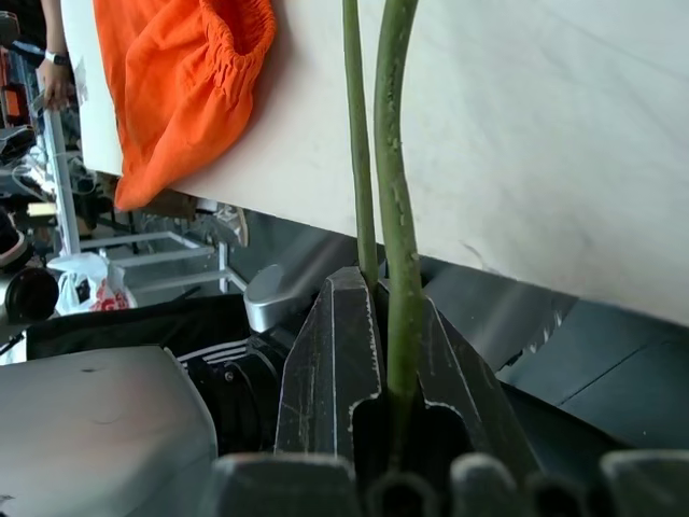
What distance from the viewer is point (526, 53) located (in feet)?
0.37

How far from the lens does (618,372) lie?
797mm

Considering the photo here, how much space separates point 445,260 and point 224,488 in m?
0.11

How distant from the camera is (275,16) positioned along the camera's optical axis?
0.648 ft

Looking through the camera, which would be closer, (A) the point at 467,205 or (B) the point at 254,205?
(A) the point at 467,205

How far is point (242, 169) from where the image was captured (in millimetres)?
247

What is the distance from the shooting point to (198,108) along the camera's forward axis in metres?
0.22

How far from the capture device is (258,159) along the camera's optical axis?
0.23m

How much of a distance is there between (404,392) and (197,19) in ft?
0.72

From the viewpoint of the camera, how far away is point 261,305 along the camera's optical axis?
47.9 centimetres

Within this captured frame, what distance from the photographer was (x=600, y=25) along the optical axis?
0.10 m

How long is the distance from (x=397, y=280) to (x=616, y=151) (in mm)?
73

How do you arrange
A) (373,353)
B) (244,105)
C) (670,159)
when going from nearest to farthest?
(373,353) → (670,159) → (244,105)

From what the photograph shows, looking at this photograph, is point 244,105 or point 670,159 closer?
point 670,159

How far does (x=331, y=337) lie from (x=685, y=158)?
8.5cm

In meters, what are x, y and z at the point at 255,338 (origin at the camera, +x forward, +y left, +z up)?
(0.424, 0.083, -0.081)

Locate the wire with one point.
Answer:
(394, 162)

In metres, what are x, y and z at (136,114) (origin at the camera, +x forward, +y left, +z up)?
(0.324, 0.156, 0.110)
